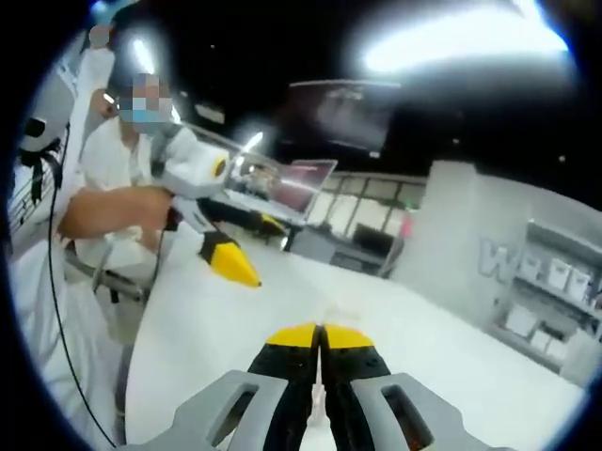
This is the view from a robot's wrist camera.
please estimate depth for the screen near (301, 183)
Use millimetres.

796 millimeters.

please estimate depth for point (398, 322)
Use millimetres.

469 millimeters.

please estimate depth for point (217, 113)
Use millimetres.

3709 millimeters.

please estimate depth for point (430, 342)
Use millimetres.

389 millimeters.

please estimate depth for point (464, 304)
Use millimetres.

1747 millimeters.

